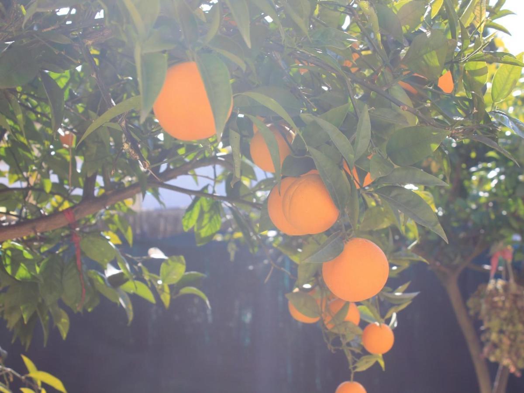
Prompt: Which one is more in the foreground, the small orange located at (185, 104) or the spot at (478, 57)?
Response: the small orange located at (185, 104)

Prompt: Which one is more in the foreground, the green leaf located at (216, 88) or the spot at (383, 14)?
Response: the green leaf located at (216, 88)

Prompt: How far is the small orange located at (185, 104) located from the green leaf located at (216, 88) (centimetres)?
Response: 6 cm

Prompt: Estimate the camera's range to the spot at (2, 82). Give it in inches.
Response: 33 in

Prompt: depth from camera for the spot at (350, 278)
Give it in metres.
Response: 0.83 m

